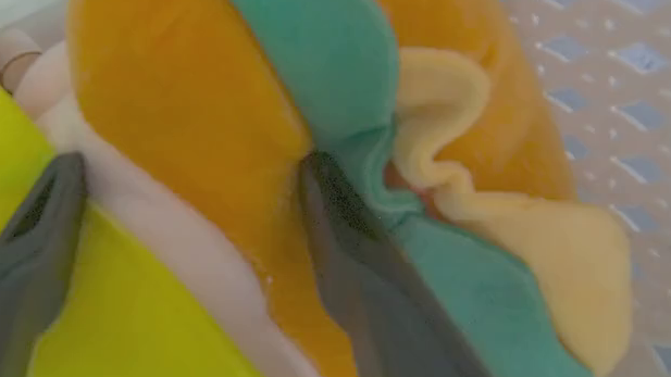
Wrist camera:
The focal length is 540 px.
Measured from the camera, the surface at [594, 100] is 12.0 cm away.
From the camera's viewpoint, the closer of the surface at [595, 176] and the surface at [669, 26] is the surface at [669, 26].
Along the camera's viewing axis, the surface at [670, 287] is 12.1 cm out.
